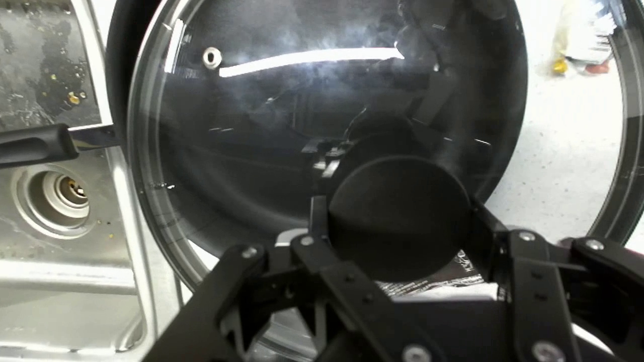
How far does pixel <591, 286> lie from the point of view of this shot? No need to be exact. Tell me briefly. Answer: Its depth is about 11 centimetres.
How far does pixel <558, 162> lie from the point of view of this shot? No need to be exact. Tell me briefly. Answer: Its depth is about 32 centimetres.
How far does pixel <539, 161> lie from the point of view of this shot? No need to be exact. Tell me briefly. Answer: Its depth is about 32 centimetres.
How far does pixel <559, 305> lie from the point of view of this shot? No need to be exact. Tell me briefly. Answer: Its depth is about 8 centimetres.
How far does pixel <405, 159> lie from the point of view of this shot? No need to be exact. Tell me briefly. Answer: Its depth is about 15 centimetres.
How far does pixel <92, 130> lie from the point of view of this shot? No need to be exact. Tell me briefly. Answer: Its depth is about 26 centimetres.
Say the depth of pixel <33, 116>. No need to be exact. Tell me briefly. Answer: I'd estimate 46 centimetres.
